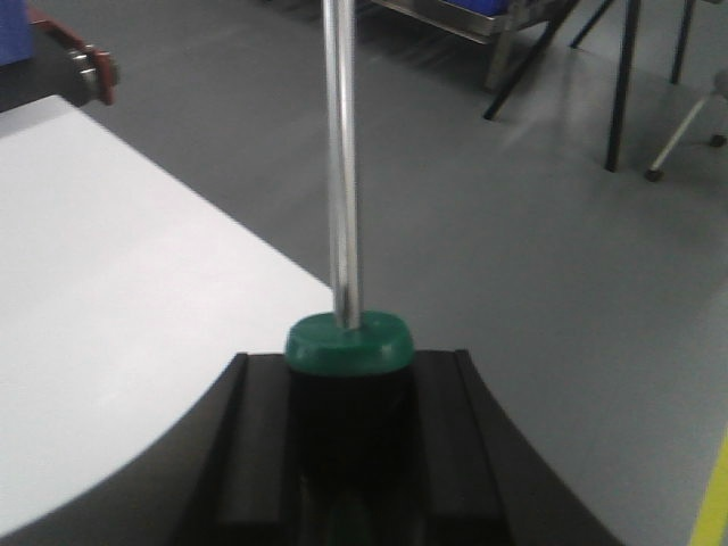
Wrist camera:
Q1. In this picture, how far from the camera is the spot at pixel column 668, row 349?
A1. 1613 mm

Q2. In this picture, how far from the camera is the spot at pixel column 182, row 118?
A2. 2190 mm

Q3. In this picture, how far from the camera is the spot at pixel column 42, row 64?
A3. 885 mm

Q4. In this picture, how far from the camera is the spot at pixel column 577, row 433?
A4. 1391 mm

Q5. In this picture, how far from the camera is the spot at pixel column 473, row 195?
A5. 2040 mm

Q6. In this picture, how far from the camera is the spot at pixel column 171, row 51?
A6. 2573 mm

